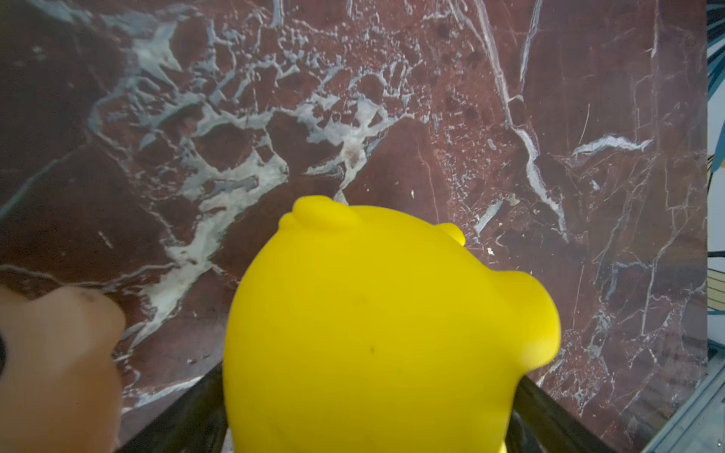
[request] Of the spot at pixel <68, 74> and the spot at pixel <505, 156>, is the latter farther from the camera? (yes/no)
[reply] yes
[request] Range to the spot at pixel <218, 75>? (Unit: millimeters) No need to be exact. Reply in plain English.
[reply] Measured from the camera, the spot at pixel <218, 75> is 124 mm away.
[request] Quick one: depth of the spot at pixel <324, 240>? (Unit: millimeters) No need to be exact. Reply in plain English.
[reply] The estimated depth of the spot at pixel <324, 240> from the camera is 74 mm.
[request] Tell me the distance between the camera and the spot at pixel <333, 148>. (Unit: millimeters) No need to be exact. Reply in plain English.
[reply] The distance from the camera to the spot at pixel <333, 148> is 148 mm.
